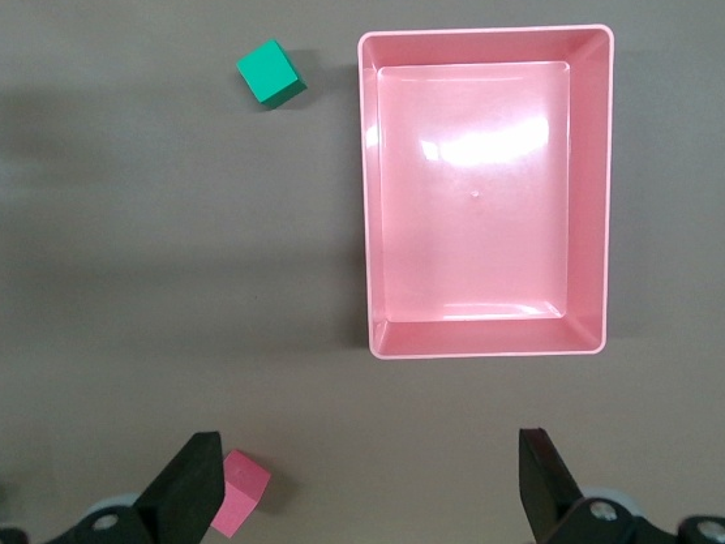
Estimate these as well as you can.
(1) In the wrist camera image, does the green cube @ (273, 78) need to be moved right or left to be at the pink tray @ (487, 121)?
(A) left
(B) right
Solution: B
(2) Is the 4 inches finger gap wide enough to fit the green cube @ (273, 78)?
(A) No
(B) Yes
Solution: B
